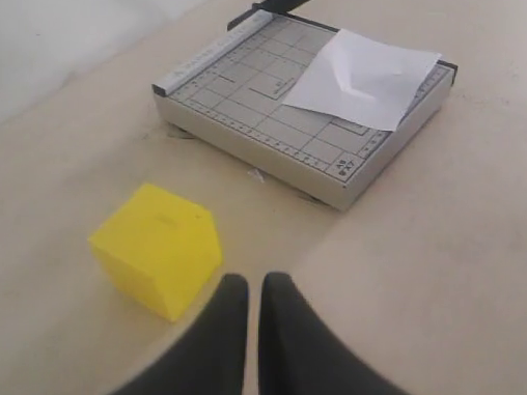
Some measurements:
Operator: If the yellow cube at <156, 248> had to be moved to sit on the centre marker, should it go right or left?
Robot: right
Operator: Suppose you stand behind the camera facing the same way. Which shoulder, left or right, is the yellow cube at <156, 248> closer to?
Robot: left
